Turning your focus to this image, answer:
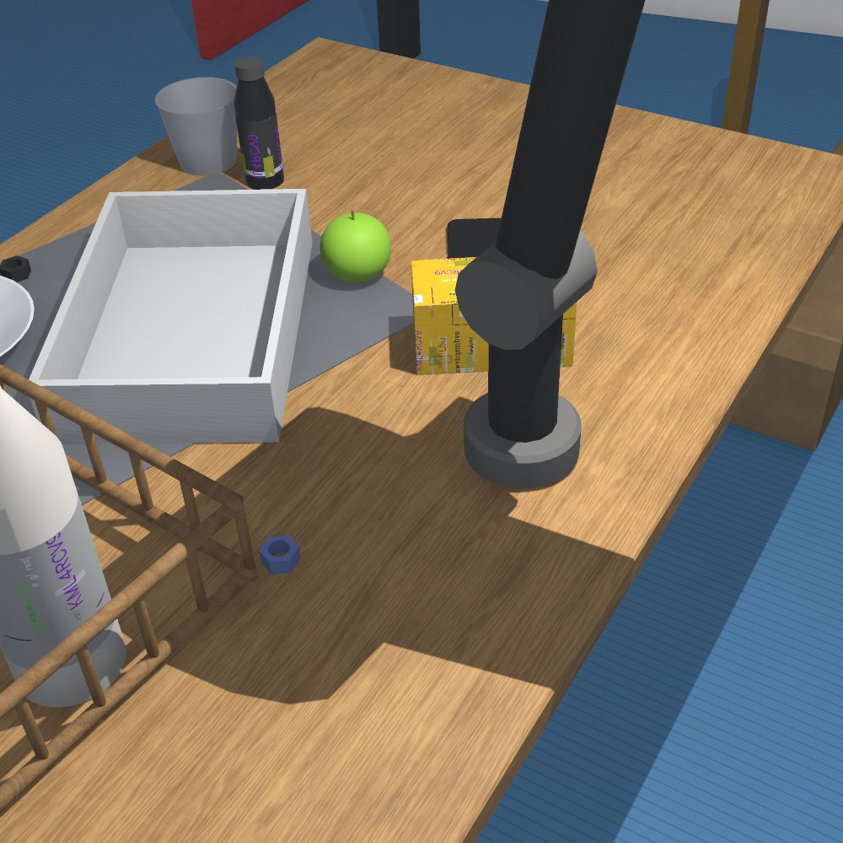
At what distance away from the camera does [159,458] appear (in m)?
0.85

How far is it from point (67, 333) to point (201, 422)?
159 mm

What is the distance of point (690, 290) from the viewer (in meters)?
1.13

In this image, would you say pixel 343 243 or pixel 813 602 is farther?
pixel 813 602

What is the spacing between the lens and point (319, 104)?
1447mm

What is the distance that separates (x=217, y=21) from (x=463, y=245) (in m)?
2.25

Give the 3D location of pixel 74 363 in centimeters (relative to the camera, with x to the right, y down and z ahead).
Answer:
(-30.6, -5.1, 104.1)

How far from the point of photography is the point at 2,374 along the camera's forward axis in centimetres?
92.8

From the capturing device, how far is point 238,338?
108.6 cm

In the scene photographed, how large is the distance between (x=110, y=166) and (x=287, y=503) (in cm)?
205.9

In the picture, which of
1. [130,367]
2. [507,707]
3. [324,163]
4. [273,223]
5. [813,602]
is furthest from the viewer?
[813,602]

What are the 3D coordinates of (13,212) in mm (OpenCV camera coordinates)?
(-911, -467, 2633)

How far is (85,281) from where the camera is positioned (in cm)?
107.3

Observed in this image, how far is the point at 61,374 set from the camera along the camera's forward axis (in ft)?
3.30

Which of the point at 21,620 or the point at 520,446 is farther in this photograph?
the point at 520,446

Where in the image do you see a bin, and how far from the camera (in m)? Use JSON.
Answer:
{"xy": [183, 317], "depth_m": 1.114}

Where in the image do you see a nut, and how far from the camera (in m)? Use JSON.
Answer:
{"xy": [15, 268], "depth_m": 1.167}

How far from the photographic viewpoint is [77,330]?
1.05 metres

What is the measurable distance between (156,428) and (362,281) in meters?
0.27
